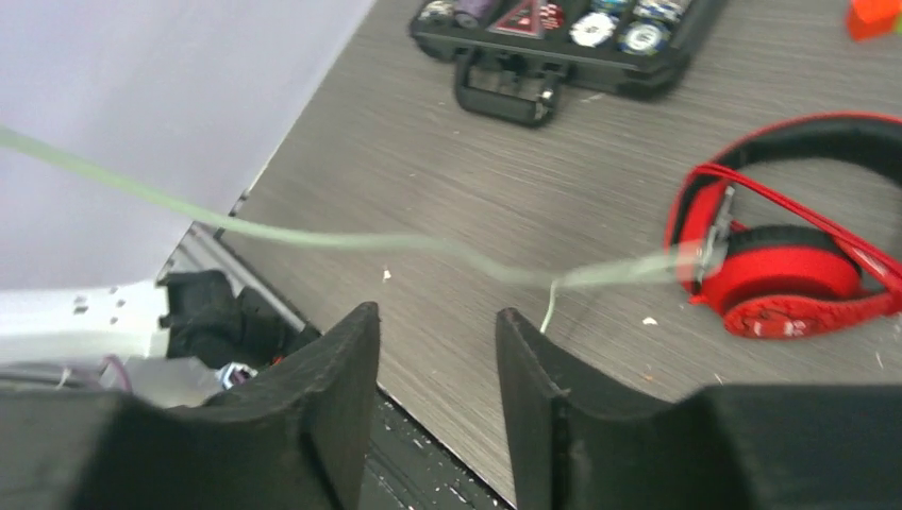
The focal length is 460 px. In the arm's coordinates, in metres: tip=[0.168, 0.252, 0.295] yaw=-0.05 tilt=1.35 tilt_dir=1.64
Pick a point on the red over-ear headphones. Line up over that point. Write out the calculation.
Red over-ear headphones: pixel (784, 291)
Going straight down, the gripper lands at: (604, 415)
Error right in the image ≈ 0.132 m
Error up in the image ≈ 0.057 m
Image right, in the arm's axes = (cos(yaw), sin(yaw)) = (cos(-0.05), sin(-0.05)) = (0.999, -0.050)
Image up, in the arm's axes = (-sin(yaw), cos(yaw)) = (0.050, 0.999)
Move = error right × image right + error up × image up = 0.132 × (0.999, -0.050) + 0.057 × (0.050, 0.999) = (0.135, 0.050) m
Goal = tip + move = (0.168, 0.252) + (0.135, 0.050) = (0.303, 0.302) m
Length of the move = √(0.135² + 0.050²) = 0.144 m
Lined up before the move (within 0.02 m)? 0.144 ≥ 0.02, so no
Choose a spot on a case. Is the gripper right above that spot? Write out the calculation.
Case: pixel (546, 58)
Going straight down, the gripper lands at: (604, 415)
Error right in the image ≈ 0.006 m, ignoring height (the point only appears left of the landing spot because of the viewpoint)
Error up in the image ≈ 0.336 m
Image right, in the arm's axes = (cos(yaw), sin(yaw)) = (cos(-0.05), sin(-0.05)) = (0.999, -0.050)
Image up, in the arm's axes = (-sin(yaw), cos(yaw)) = (0.050, 0.999)
Move = error right × image right + error up × image up = 0.006 × (0.999, -0.050) + 0.336 × (0.050, 0.999) = (0.023, 0.335) m
Goal = tip + move = (0.168, 0.252) + (0.023, 0.335) = (0.191, 0.587) m
Length of the move = √(0.023² + 0.335²) = 0.336 m
Lined up (within 0.02 m)? 0.336 ≥ 0.02, so no
